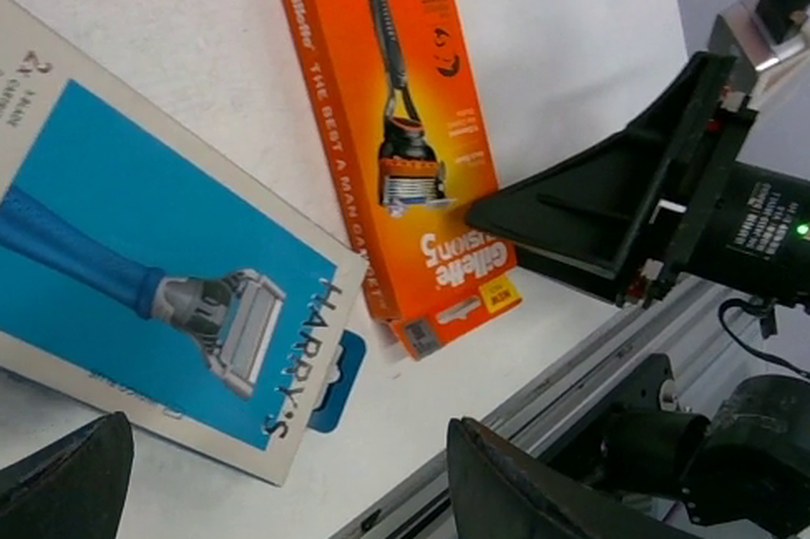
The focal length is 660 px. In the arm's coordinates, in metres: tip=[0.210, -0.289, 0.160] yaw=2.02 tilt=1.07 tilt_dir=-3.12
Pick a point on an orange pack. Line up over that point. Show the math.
Orange pack: pixel (377, 37)
Where the gripper would land: (121, 406)
Error right in the image ≈ 0.125 m
Error up in the image ≈ 0.178 m
Image right, in the arm's axes = (cos(yaw), sin(yaw)) = (cos(2.02), sin(2.02)) = (-0.434, 0.901)
Image up, in the arm's axes = (-sin(yaw), cos(yaw)) = (-0.901, -0.434)
Move = error right · image right + error up · image up = 0.125 · (-0.434, 0.901) + 0.178 · (-0.901, -0.434) = (-0.215, 0.035) m
Goal = tip + move = (0.210, -0.289) + (-0.215, 0.035) = (-0.005, -0.254) m
Length of the move = √((-0.215)² + 0.035²) = 0.218 m
Already lined up (within 0.02 m)? 0.218 ≥ 0.02, so no
